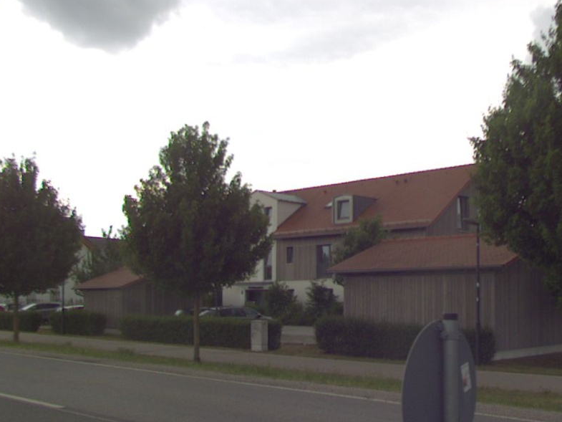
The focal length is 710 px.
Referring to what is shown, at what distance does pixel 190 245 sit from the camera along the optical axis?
19071 millimetres

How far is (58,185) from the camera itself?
3037 cm

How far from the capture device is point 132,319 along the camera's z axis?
1319 inches

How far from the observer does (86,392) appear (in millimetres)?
10584

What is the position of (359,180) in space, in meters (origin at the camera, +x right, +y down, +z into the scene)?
(5.72, -2.12, 51.71)

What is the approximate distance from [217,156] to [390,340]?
7.90 m

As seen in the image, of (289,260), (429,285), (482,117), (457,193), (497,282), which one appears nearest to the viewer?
(482,117)

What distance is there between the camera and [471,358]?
20.6 meters

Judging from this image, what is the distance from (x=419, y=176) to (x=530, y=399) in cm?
3612

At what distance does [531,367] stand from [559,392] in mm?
4846

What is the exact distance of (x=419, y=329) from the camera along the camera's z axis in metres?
21.9

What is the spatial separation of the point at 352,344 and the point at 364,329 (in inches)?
30.5

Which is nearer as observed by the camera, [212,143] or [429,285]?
[212,143]

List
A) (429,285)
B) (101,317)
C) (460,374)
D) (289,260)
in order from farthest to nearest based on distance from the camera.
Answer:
(289,260) → (101,317) → (429,285) → (460,374)

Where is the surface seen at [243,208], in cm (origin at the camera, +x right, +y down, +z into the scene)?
(-103, -4, 2047)

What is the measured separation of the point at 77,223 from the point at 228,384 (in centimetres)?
2024

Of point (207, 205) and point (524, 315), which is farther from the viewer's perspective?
point (524, 315)

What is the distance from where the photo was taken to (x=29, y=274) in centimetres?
2906

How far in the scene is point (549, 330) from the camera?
23438 mm

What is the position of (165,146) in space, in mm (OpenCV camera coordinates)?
(-3246, -1741, 20829)

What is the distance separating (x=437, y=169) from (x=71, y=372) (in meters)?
36.6

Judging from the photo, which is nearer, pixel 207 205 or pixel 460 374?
pixel 460 374

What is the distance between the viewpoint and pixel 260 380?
1303cm
